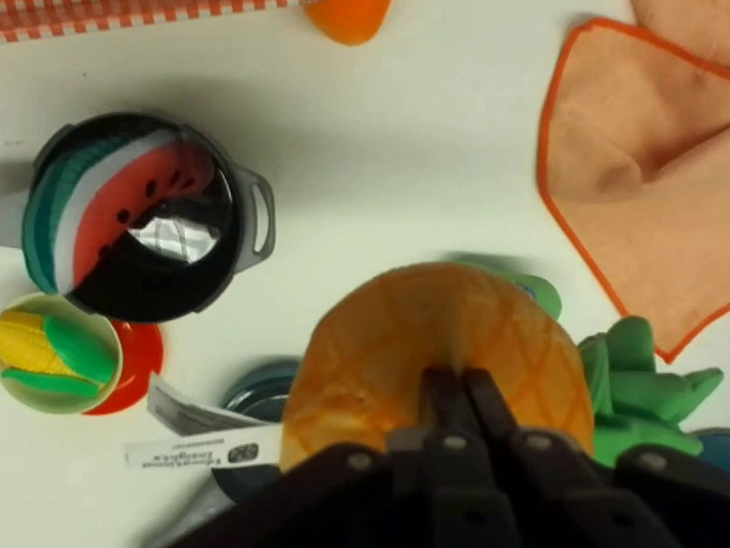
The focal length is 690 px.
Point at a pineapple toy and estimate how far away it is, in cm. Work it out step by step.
Location: (436, 315)
Edge pixels: (299, 368), (578, 354)
Span in the image = √((578 - 299)² + (368 - 354)²) = 279 px
Real span ≈ 7.3 cm
Depth = focal length · real span / span in the image = 690 · 7.3 / 279 = 18.1 cm
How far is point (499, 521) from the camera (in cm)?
9.8
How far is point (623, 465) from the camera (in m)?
0.12
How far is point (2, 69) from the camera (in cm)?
40.9
